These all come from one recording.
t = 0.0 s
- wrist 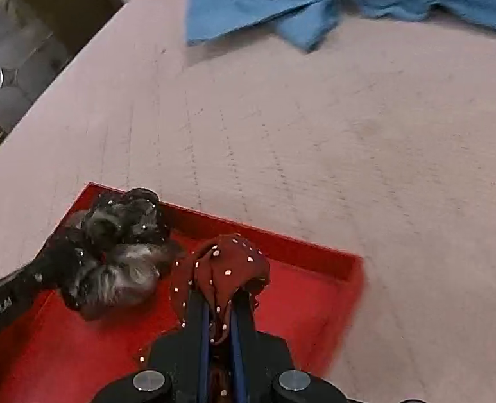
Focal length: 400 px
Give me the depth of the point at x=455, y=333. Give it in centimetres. 19.0 centimeters
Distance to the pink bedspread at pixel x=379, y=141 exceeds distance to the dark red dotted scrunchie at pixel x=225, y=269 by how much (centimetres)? 16.7 centimeters
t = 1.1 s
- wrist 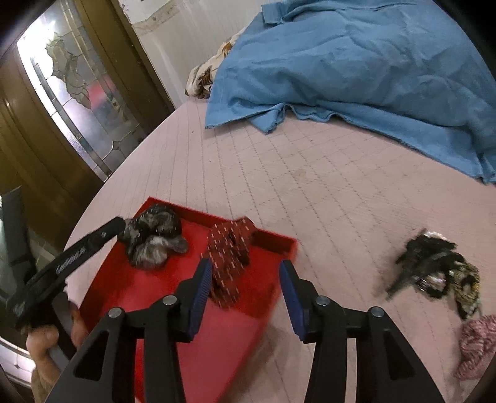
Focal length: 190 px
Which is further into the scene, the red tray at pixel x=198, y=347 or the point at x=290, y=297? the red tray at pixel x=198, y=347
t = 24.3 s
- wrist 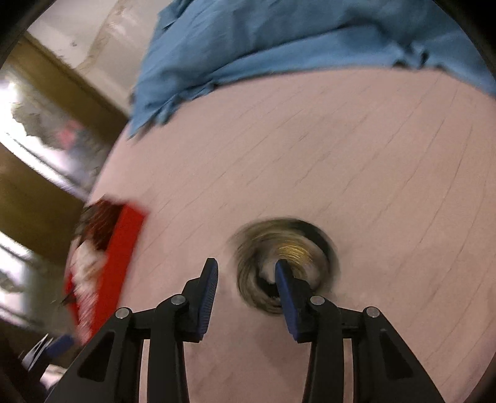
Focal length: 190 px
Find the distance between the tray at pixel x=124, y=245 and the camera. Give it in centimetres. 22.0 centimeters
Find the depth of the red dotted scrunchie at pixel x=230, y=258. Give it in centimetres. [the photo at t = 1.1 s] 15.3 centimeters
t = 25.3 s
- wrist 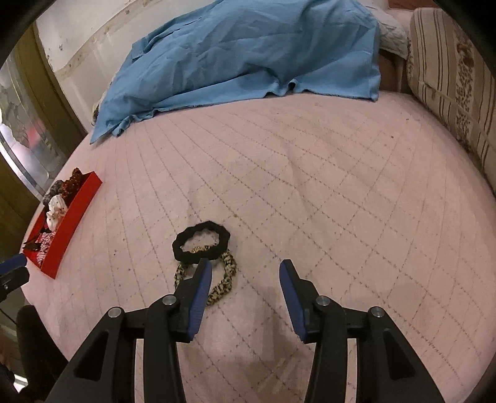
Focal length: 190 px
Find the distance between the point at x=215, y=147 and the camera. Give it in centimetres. 29.5 centimeters
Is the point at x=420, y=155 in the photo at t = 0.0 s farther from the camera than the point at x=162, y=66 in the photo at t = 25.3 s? no
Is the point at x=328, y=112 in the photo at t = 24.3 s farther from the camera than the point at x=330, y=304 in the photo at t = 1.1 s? yes
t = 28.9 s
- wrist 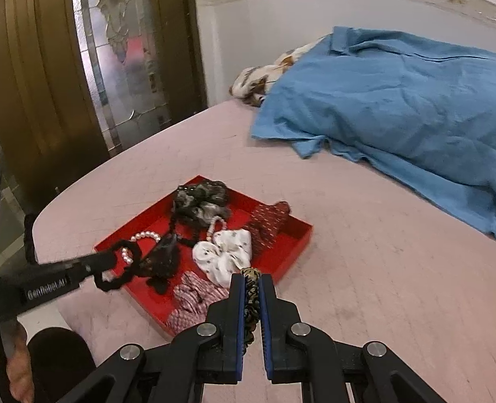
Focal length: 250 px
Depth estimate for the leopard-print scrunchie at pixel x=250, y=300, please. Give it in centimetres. 11.0 centimeters
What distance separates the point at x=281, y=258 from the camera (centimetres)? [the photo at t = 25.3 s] 16.3 centimeters
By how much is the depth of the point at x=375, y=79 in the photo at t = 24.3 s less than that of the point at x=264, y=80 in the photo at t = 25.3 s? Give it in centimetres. 25.7 centimeters
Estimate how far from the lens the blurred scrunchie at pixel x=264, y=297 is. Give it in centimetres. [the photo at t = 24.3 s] 12.3 centimeters
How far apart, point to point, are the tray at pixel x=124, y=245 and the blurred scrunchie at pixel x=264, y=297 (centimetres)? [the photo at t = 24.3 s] 20.3 centimeters
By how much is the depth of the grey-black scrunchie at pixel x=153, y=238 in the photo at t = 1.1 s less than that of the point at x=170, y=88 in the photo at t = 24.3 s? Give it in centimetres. 16.3 centimeters
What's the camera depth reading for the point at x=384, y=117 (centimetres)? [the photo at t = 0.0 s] 30.0 centimeters
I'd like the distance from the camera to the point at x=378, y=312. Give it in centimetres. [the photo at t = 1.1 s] 6.1 centimeters
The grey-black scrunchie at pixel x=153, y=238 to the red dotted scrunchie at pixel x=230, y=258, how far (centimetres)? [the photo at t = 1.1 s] 12.5 centimeters
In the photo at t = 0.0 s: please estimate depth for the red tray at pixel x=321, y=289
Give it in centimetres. 23.3 centimeters
